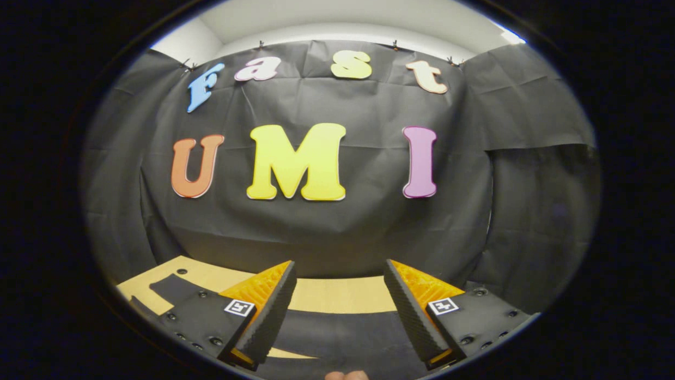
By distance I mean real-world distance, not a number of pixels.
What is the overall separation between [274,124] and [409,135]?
58.2 cm

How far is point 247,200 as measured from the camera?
2.045 feet

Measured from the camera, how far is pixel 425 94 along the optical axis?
2.378 feet

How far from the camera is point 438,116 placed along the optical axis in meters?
0.694

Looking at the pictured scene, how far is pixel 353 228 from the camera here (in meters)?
0.638

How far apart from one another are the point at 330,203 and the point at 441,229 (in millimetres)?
514

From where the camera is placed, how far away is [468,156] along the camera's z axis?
26.79 inches

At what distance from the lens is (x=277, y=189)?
64.0 centimetres

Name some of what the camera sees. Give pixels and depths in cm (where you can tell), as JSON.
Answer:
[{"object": "jeans", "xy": [338, 332]}, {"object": "table", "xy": [327, 294], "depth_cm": 52.2}]

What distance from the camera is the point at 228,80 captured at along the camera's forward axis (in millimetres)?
599

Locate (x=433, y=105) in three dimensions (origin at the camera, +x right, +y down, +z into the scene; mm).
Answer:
(496, -497, 708)

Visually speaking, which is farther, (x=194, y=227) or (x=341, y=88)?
(x=341, y=88)

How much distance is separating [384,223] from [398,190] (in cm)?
15.8

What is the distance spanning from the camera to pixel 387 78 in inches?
29.02

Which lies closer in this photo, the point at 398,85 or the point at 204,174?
the point at 204,174

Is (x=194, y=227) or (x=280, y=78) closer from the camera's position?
(x=194, y=227)

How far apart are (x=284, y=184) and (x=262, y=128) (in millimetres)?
293

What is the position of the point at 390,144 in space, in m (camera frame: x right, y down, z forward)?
(0.217, -0.214, 0.677)
